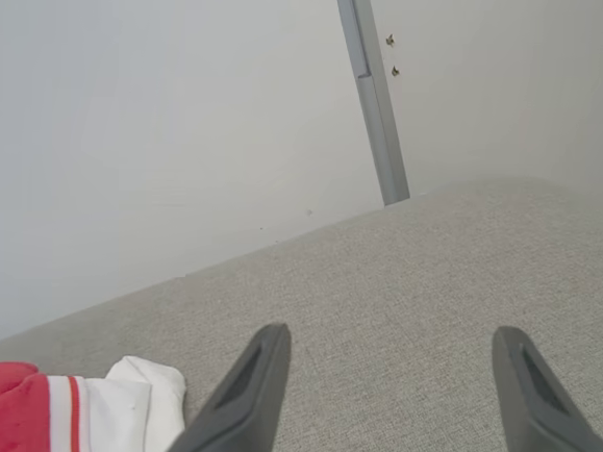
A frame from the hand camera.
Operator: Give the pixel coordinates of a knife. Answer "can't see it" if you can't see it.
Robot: can't see it
Operator: what is distance of the white wall at x=31, y=84 to the camera
Tell me briefly. Answer "can't see it" if you can't see it.
Robot: That's 56.7 centimetres.
